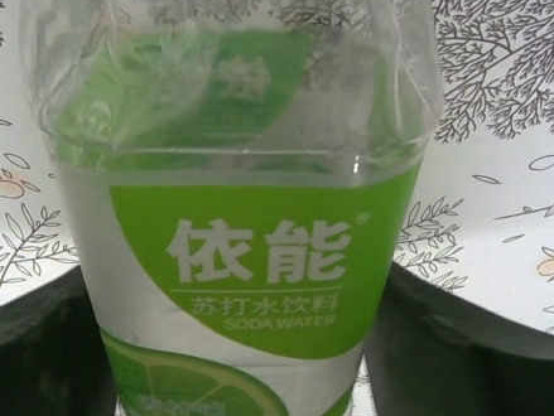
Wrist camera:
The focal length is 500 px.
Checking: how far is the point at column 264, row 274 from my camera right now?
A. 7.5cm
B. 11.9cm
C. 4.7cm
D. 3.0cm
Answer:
A
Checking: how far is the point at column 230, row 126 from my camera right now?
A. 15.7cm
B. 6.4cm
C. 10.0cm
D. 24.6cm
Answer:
B
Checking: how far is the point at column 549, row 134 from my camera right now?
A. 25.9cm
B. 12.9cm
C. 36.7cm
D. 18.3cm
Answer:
B
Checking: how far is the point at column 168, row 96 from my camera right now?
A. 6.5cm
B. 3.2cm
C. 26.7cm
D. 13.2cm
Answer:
A
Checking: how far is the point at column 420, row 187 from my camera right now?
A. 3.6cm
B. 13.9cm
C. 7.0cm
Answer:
B
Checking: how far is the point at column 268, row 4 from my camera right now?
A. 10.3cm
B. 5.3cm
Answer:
A
